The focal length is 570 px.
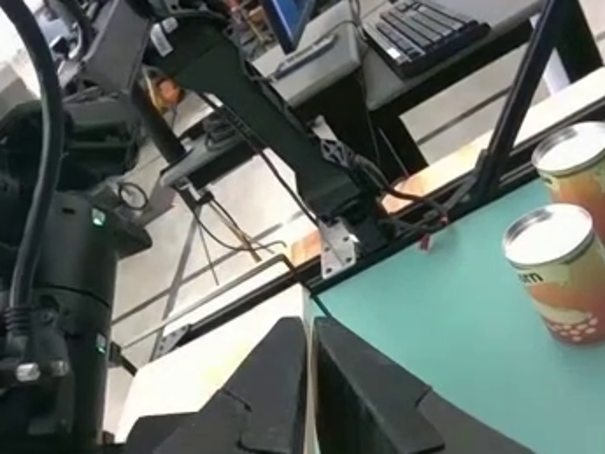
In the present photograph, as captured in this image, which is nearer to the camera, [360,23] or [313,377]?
[313,377]

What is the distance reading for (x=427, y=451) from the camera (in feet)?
0.194

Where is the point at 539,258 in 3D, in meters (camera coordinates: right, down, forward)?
(0.177, 0.024, 0.442)

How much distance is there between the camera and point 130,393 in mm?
530

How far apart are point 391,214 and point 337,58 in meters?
0.429

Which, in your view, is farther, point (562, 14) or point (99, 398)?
point (562, 14)

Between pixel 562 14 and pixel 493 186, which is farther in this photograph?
pixel 493 186

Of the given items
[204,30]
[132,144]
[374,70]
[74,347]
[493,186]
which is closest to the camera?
[74,347]

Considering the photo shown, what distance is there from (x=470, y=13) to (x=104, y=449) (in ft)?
3.492

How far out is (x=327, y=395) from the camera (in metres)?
0.087

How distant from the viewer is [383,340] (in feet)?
2.028

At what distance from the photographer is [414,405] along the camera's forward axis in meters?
0.070

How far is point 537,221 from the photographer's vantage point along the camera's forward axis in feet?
1.562

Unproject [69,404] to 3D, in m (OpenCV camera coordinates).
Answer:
(-0.088, 0.067, 0.206)

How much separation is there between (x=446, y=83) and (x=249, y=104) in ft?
1.881

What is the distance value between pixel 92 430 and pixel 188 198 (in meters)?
1.066

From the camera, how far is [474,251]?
2.129 feet

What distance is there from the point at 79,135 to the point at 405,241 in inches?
20.77

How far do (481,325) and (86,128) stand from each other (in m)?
0.427

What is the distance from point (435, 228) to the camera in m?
0.714

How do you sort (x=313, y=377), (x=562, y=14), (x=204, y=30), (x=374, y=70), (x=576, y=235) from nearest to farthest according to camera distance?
(x=313, y=377) → (x=576, y=235) → (x=204, y=30) → (x=562, y=14) → (x=374, y=70)

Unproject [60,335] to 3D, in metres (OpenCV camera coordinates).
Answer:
(-0.092, 0.041, 0.208)

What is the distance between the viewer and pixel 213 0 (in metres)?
0.484
